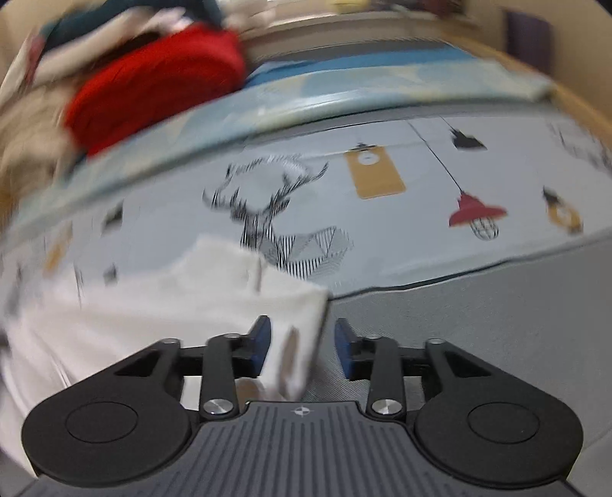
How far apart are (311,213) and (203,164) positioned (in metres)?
0.26

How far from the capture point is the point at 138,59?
0.53 meters

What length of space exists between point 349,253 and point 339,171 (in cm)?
13.9

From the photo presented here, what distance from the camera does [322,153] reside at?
1.317 ft

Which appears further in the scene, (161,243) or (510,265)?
(161,243)

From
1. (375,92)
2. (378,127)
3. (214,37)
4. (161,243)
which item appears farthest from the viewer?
(214,37)

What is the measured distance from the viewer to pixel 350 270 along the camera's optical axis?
10.32 inches

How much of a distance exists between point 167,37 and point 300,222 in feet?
2.49

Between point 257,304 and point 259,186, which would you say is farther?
point 259,186

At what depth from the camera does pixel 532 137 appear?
34.3 centimetres

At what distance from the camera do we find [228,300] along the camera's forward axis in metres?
0.26

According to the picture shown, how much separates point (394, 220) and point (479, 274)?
106mm

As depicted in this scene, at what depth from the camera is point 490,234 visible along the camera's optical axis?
0.823 ft

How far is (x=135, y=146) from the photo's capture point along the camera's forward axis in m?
0.63

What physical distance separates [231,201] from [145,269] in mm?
146

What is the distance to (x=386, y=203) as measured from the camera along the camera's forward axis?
0.31 meters

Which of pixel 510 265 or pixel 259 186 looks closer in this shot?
pixel 510 265

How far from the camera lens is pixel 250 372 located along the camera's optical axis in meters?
0.09

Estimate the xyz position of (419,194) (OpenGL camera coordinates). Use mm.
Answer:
(134, 73, -308)

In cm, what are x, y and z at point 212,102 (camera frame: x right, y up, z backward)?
(-24.0, 40.5, -64.8)

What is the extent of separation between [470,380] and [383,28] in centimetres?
129.8

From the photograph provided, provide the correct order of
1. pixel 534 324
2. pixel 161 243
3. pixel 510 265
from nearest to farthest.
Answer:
pixel 534 324, pixel 510 265, pixel 161 243

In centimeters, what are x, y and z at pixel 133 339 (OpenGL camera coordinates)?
(-17.8, -8.7, -25.4)
